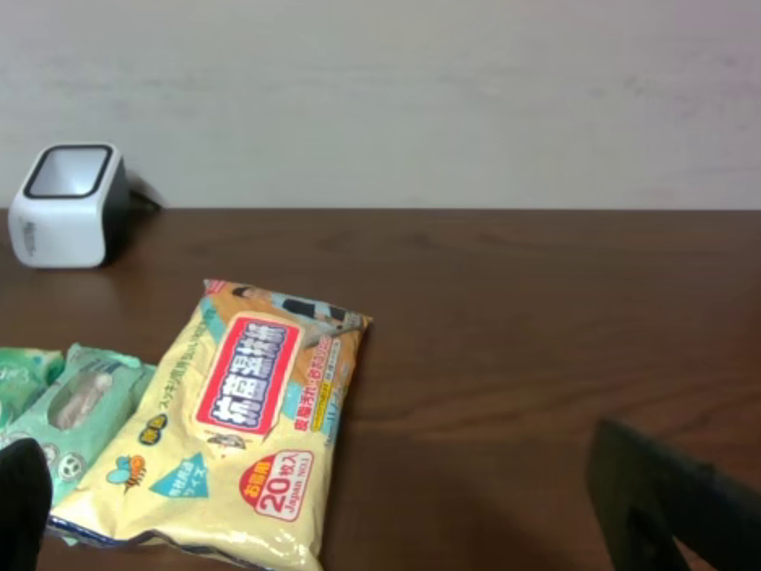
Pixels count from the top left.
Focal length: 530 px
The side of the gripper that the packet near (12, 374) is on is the left.
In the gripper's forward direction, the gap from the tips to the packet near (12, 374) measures 19 centimeters.
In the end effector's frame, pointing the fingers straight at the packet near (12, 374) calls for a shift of 18 centimeters left and 11 centimeters down.
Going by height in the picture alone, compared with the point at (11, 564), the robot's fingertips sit higher.
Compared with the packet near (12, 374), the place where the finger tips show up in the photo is lower.
